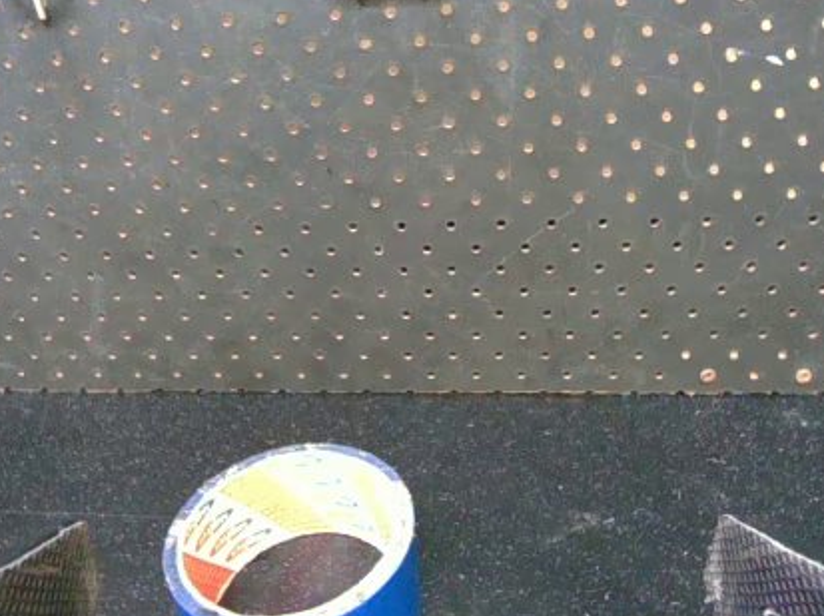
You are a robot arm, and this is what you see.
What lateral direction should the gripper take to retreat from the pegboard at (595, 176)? left
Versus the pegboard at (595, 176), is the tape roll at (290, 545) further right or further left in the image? left
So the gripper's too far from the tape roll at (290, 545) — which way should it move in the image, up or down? down
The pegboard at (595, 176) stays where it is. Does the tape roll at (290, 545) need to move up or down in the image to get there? up
